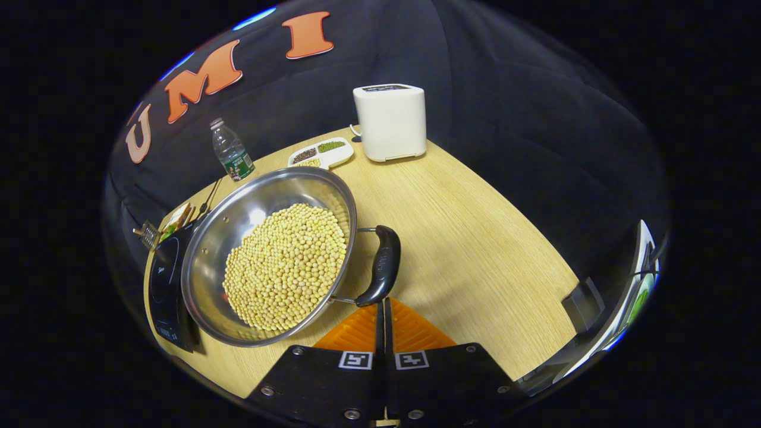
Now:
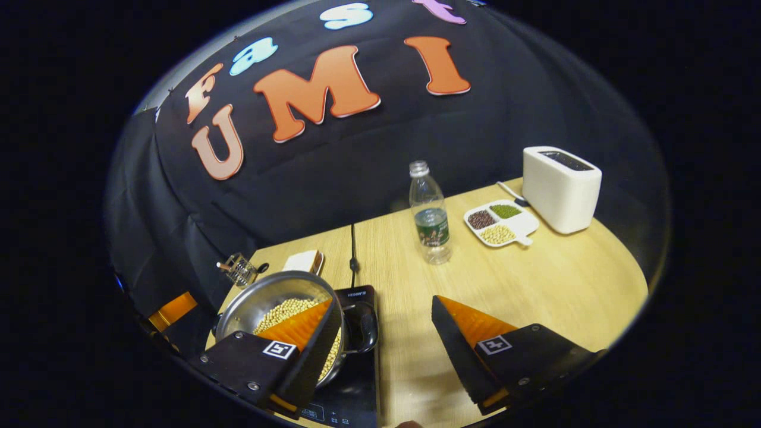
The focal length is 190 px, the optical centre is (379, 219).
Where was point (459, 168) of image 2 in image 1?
[312, 117]
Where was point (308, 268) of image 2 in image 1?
[177, 218]
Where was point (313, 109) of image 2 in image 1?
[194, 93]
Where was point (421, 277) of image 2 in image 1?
hidden
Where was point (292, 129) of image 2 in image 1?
[179, 111]
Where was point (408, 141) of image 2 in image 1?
[260, 100]
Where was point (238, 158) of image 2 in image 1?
[147, 142]
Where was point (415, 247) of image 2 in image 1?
hidden
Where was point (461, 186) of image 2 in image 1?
[315, 133]
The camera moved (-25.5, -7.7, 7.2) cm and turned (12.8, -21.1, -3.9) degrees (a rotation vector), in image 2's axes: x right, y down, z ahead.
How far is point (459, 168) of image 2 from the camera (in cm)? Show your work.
Same point in image 1: (312, 117)
Lens distortion: too large to triangulate
Depth by eye ~ 57.9 cm
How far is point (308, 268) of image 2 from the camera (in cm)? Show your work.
Same point in image 1: (177, 218)
Lens distortion: too large to triangulate
Depth by eye ~ 39.1 cm
